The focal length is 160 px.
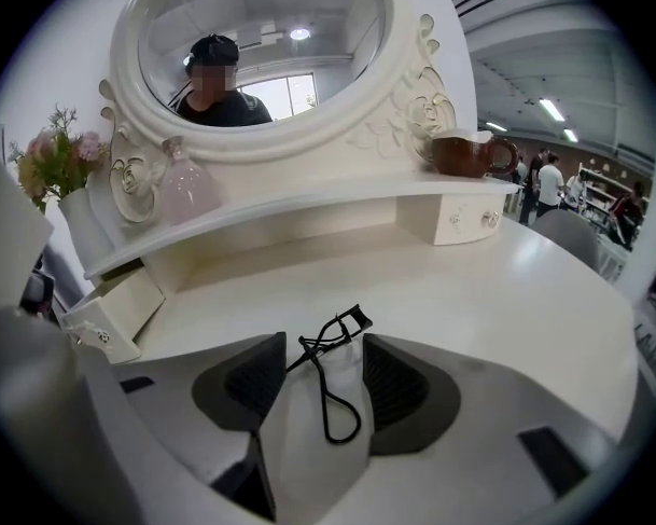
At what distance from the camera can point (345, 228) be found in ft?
0.934

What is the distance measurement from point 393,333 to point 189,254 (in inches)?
12.83

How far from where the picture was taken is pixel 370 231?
272 mm

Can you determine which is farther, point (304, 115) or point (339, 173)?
point (339, 173)

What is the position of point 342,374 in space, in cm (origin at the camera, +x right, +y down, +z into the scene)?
(0.9, 7.4, 9.5)

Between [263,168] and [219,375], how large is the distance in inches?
9.96

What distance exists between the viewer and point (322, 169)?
0.231 meters

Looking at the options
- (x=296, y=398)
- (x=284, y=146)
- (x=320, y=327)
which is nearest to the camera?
(x=296, y=398)

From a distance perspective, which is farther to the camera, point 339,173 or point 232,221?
point 339,173

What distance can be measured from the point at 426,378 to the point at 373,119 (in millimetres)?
299

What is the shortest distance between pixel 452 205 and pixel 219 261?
36.6cm

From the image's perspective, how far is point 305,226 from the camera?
0.272 meters

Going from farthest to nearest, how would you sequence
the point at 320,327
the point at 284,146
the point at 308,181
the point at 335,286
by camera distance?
the point at 308,181 → the point at 284,146 → the point at 335,286 → the point at 320,327

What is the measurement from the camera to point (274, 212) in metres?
0.141

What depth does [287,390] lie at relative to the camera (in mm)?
89

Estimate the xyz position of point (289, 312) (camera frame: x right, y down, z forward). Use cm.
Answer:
(-3.7, 4.7, 14.8)

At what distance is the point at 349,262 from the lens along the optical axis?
0.205 m

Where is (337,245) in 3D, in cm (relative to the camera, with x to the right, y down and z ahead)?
(1.5, -2.6, 24.6)

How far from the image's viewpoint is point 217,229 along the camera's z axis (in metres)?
0.135

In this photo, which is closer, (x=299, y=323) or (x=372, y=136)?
(x=299, y=323)

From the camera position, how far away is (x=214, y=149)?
0.554 feet

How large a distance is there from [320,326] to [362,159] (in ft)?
0.806

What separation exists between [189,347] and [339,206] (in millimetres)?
276
